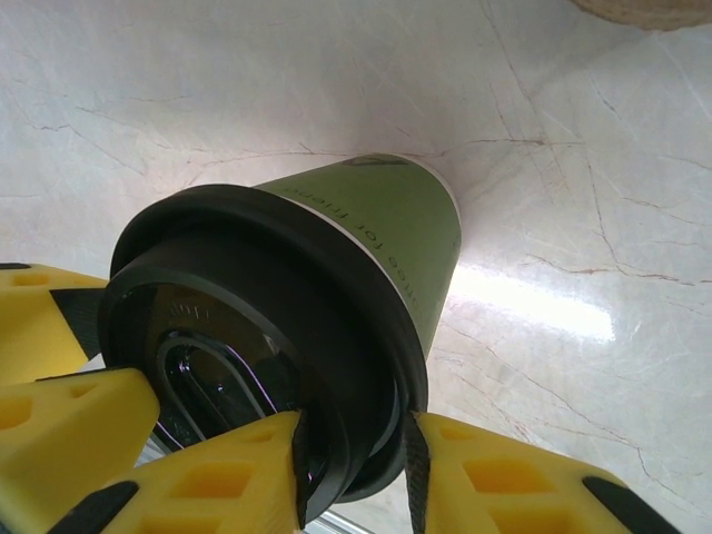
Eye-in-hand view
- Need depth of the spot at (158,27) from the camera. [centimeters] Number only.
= 20.4
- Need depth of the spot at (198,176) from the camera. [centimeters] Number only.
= 23.3
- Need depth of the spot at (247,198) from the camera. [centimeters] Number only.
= 9.0
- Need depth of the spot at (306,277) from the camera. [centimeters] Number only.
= 8.7
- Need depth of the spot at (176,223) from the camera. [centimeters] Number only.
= 9.8
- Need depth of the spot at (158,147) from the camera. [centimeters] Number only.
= 23.7
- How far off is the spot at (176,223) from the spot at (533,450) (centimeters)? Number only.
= 8.4
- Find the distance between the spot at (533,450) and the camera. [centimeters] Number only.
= 7.0
